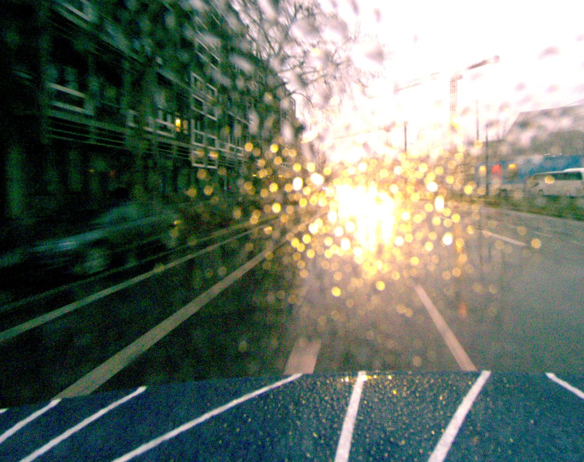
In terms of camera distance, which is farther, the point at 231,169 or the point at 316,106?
the point at 231,169

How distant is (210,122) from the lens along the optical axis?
33.1 m

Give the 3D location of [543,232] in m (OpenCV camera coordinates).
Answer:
(7.98, 0.11, 10.38)

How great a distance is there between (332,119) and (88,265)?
16282 millimetres

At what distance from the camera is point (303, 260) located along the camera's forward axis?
8901mm

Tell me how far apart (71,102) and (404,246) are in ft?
52.7

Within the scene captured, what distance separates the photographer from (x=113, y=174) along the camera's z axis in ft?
73.4

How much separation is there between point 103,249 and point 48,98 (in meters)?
10.2

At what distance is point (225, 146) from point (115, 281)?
3013 cm

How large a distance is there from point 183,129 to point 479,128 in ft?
68.8

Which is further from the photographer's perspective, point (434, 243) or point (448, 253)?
point (434, 243)

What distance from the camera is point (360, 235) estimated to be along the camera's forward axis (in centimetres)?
1228

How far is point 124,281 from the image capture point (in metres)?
8.07

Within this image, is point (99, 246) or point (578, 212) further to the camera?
point (578, 212)

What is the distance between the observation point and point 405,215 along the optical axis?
61.5 feet

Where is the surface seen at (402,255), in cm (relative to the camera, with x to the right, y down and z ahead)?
(265, 59, 844)

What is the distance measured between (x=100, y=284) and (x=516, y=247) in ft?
29.8

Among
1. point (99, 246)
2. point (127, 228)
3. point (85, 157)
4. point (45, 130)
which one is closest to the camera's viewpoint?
point (99, 246)

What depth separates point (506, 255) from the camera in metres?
7.59

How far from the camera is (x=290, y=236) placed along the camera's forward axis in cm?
1312

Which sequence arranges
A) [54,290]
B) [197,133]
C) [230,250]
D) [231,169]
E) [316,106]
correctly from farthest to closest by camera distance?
[231,169] > [197,133] > [316,106] > [230,250] > [54,290]

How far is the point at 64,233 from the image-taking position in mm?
7954

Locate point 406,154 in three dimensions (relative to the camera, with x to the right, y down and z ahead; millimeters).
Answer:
(16241, -10581, 48491)
